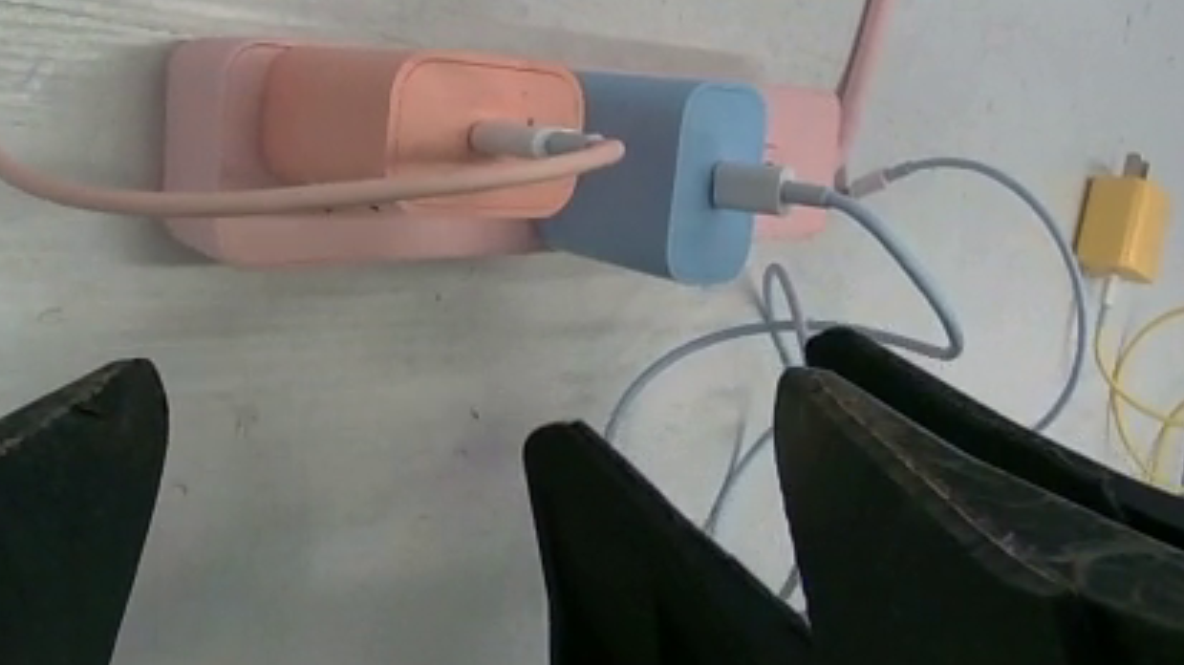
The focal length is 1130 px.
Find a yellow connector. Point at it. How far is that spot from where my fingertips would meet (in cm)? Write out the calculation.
Where the fingertips would meet: at (465, 393), depth: about 14.9 cm
Yellow connector: at (1130, 210), depth: about 51.4 cm
Forward = object depth - fingertip depth = 51.4 - 14.9 = 36.5 cm
Right of the fingertips: about 29.2 cm
Down from the fingertips: about -4.2 cm
Distance = sqrt(forward^2 + right^2 + down^2) = sqrt(36.5^2 + 29.2^2 + (-4.2)^2) = 46.9 cm
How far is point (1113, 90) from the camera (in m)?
0.537
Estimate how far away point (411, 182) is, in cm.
18.0
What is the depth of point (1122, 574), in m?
0.079
